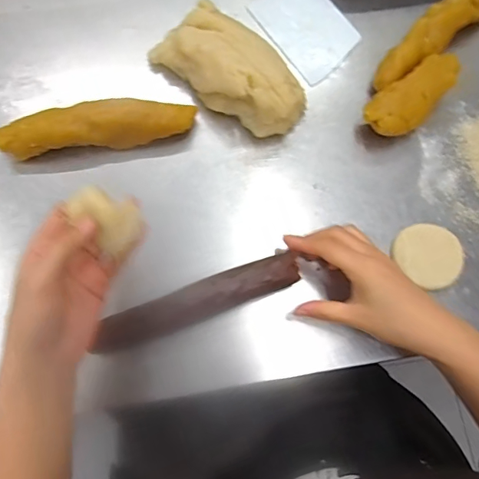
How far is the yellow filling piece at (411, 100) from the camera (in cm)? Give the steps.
Edge pixels: (367, 125), (458, 61)
Actual span ≈ 11.6 cm
Span in pixels = √((458 − 367)² + (125 − 61)²) = 111 px
Focal length ≈ 430 px
Distance = focal length × actual span ÷ span in pixels = 430 × 11.6 ÷ 111 = 44.9 cm
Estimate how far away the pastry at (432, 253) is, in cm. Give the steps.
Edge pixels: (390, 255), (465, 255)
Actual span ≈ 7.3 cm
Span in pixels = 465 − 390 = 75 px
Distance = focal length × actual span ÷ span in pixels = 430 × 7.3 ÷ 75 = 41.9 cm
